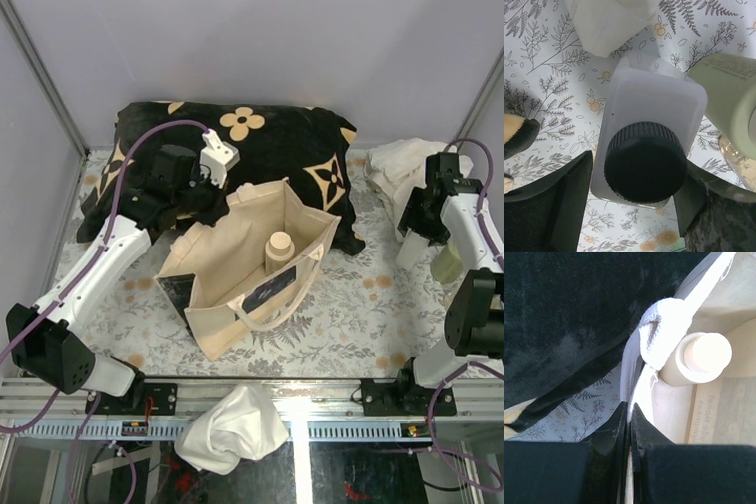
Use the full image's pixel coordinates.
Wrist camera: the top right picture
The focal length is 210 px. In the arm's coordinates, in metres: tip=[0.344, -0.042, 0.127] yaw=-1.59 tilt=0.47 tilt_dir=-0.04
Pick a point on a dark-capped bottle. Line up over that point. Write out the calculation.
Dark-capped bottle: at (648, 102)
Going straight down, the gripper lands at: (630, 105)
Gap right in the image ~ 0.009 m
Gap up in the image ~ 0.050 m
Image right, in the arm's axes = (cos(yaw), sin(yaw)) = (cos(-1.59), sin(-1.59)) = (-0.019, -1.000)
Image up, in the arm's axes = (-sin(yaw), cos(yaw)) = (1.000, -0.019)
Move = gap right * image right + gap up * image up = 0.009 * (-0.019, -1.000) + 0.050 * (1.000, -0.019) = (0.050, -0.010) m
Target = tip + move = (0.344, -0.042) + (0.050, -0.010) = (0.394, -0.052) m
Length of the move = sqrt(0.050**2 + (-0.010)**2) = 0.051 m
Lined up before moving (within 0.02 m)? 0.051 >= 0.02, so no
